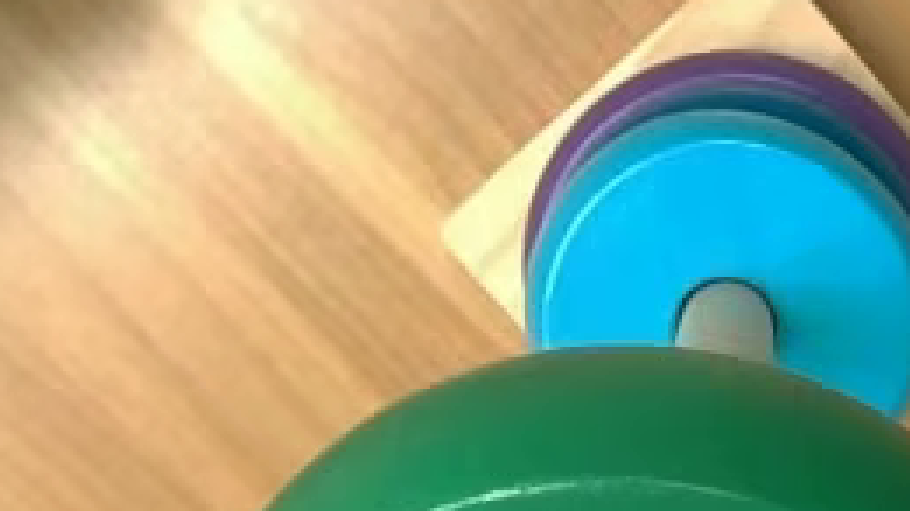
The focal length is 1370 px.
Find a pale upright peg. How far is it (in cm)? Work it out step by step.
Location: (726, 320)
Opposite edges: (679, 309), (775, 327)
Apparent span = √((775 − 679)² + (327 − 309)²) = 98 px
True span ≈ 1.4 cm
Depth = focal length × true span ÷ apparent span = 1370 × 1.4 ÷ 98 = 19.6 cm
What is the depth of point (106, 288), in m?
0.29
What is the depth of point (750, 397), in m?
0.08
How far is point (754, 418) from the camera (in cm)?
8.0
